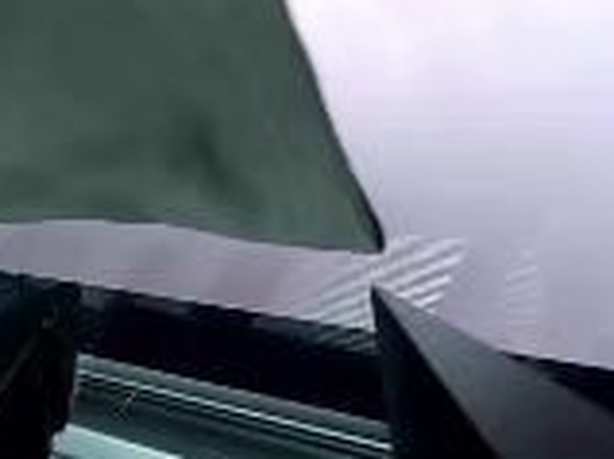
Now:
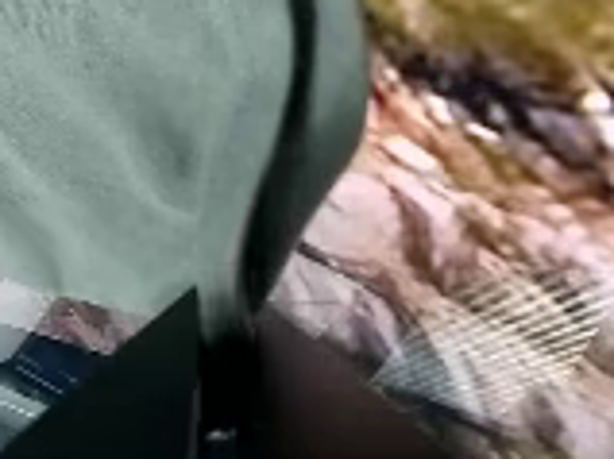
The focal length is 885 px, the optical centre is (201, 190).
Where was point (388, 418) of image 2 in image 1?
on the gripper
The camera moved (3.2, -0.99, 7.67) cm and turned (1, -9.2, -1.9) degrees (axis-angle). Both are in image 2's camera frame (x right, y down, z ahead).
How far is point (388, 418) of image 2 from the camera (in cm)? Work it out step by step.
In image 1: it moves with the camera, so can't triangulate
Estimated depth: about 13.8 cm
